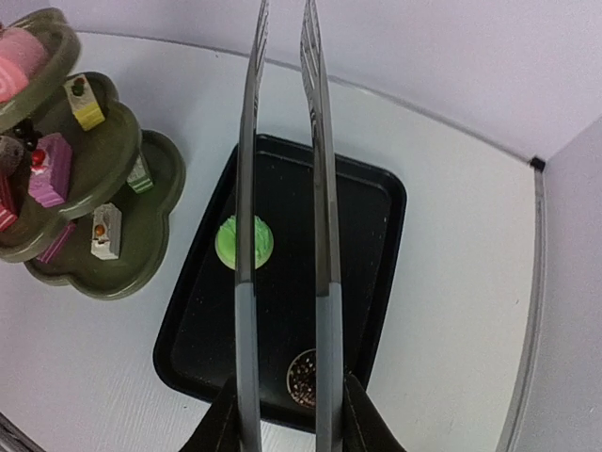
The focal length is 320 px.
Looking at the frame, which way is the olive-green three-tier stand located at (105, 151) from the black tray located at (195, 358), up or down?
A: down
B: up
-> B
Would 410 millimetres of travel straight ahead put the fingertips short of the black tray located at (195, 358)?
A: No
B: Yes
-> A
Horizontally, is the black tray located at (195, 358) to the left or right of the gripper in the frame?
A: right
B: left
-> B
From the olive-green three-tier stand located at (105, 151), is the gripper toward the right or left edge of the image?
A: right
B: left
-> A
Does a forward translation of 120 millimetres leave the gripper's fingertips short of the point level with the olive-green three-tier stand located at (105, 151)?
A: No
B: Yes
-> B
